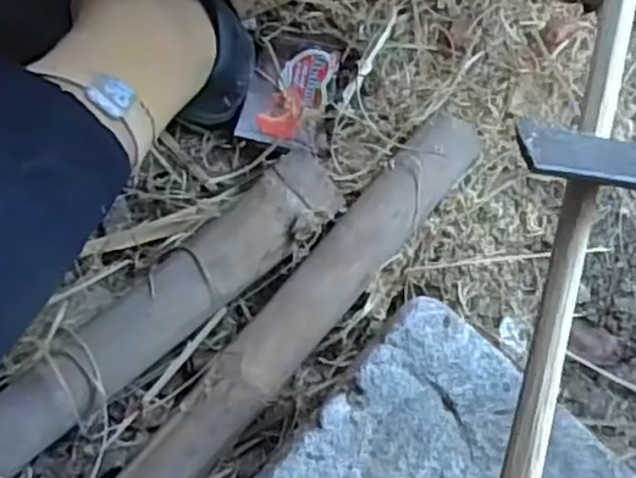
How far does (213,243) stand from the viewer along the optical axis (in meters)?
0.520

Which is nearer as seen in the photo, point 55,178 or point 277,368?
point 55,178

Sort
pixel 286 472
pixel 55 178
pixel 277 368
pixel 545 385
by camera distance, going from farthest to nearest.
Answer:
pixel 277 368
pixel 286 472
pixel 55 178
pixel 545 385

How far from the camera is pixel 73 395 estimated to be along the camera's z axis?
0.517 m

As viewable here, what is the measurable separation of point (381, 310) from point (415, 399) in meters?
0.108

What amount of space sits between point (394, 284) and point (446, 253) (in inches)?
1.77

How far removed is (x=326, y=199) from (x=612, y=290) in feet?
0.713

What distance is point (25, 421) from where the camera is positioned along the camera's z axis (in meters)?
0.531

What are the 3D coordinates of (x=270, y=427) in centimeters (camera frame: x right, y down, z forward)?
(-3.3, 13.4, 54.4)

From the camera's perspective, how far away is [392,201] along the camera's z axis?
51.6 cm

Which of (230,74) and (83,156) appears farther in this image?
(230,74)

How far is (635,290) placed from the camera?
53.0 cm

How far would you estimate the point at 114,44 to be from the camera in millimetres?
475

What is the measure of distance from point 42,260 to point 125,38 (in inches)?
6.58

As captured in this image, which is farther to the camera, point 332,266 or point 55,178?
point 332,266

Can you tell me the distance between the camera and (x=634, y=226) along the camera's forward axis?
1.733ft

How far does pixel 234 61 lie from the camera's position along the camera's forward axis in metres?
0.542

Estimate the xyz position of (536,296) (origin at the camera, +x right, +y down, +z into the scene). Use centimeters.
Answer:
(15.8, 4.2, 53.5)

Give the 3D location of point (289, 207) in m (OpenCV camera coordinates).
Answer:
(-0.019, -0.022, 0.518)

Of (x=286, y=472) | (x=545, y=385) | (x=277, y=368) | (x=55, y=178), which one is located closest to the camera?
(x=545, y=385)

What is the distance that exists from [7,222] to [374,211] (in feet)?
0.798

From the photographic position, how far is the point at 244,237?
0.516m

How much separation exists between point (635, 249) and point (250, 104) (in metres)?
0.305
